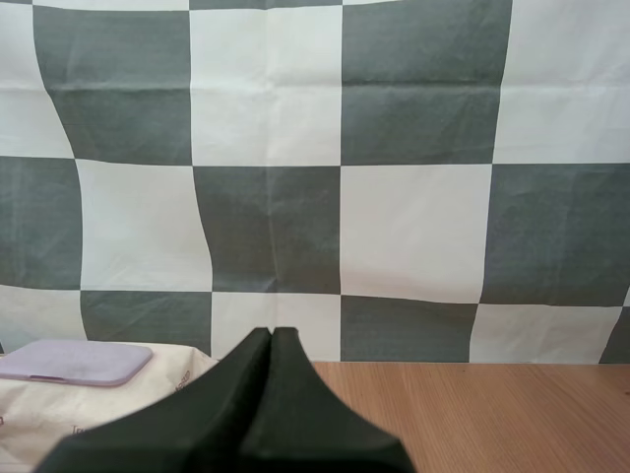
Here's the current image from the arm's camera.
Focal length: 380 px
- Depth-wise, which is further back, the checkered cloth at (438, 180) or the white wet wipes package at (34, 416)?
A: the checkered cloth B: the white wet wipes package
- A
